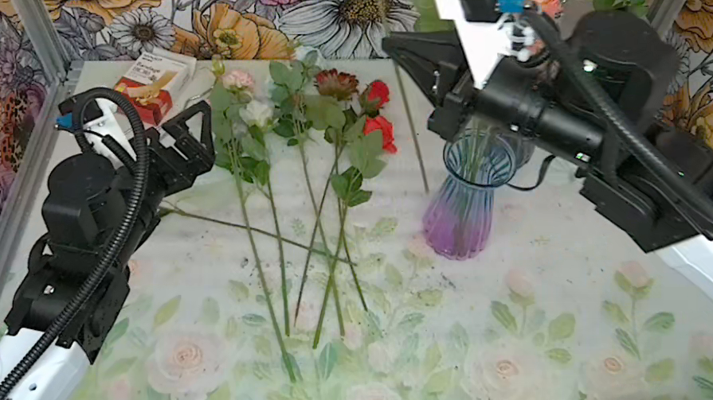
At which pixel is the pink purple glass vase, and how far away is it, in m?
(458, 219), 0.870 m
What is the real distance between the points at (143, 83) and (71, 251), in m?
0.644
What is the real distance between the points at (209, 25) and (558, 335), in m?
0.830
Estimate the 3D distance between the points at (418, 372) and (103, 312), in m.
0.493
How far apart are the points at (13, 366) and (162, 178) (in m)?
0.227
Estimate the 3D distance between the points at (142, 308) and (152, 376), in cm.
10.3
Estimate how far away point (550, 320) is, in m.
0.896
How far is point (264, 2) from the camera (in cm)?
116.4
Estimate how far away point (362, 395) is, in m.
0.834
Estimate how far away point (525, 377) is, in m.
0.848
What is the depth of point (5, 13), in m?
1.077
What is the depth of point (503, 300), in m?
0.917
